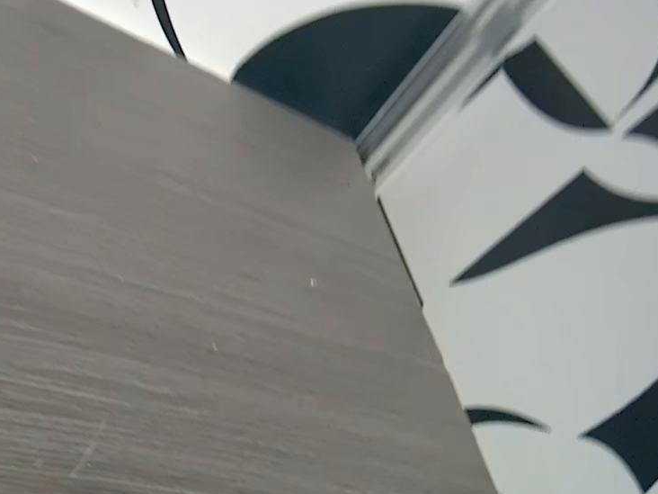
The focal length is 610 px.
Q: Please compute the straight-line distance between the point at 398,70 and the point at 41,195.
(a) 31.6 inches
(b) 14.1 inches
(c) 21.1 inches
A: (b)
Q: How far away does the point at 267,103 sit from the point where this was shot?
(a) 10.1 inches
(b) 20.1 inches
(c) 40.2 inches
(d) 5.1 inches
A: (b)
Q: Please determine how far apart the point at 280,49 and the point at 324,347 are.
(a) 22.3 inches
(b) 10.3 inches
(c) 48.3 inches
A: (b)
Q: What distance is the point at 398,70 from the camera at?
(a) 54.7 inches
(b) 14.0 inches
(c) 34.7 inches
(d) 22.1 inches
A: (d)
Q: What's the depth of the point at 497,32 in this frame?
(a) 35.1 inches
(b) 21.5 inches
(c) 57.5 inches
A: (b)
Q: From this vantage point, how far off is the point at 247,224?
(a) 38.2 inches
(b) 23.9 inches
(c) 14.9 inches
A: (c)
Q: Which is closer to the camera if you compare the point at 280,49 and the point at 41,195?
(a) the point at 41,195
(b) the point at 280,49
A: (a)
